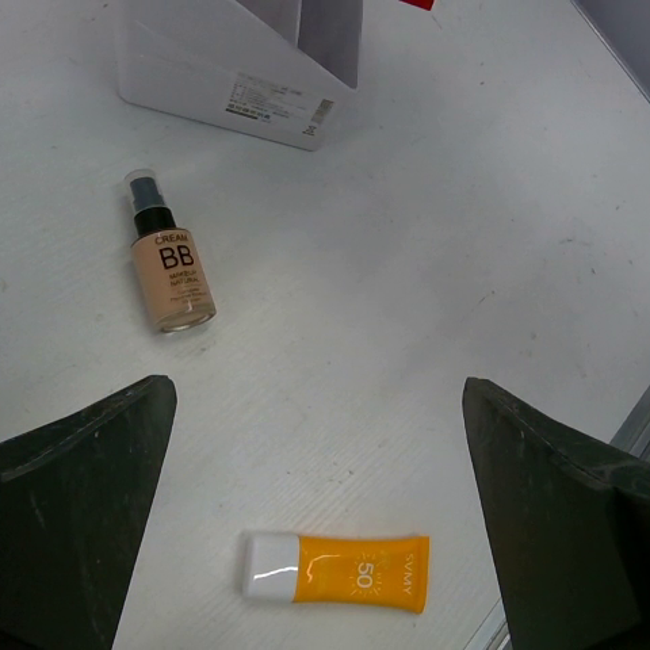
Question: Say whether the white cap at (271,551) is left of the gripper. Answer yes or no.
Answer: yes

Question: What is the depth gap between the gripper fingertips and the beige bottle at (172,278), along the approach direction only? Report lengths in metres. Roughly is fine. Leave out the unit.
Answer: 0.13

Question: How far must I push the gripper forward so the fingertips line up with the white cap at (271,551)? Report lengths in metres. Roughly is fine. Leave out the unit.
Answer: 0.01

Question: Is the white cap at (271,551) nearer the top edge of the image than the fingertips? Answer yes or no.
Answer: no

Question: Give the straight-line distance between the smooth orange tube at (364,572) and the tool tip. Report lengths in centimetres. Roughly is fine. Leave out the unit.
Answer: 20

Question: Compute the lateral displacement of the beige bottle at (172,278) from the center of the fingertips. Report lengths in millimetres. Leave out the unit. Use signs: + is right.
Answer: -86

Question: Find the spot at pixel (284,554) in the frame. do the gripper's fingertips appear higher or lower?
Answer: higher

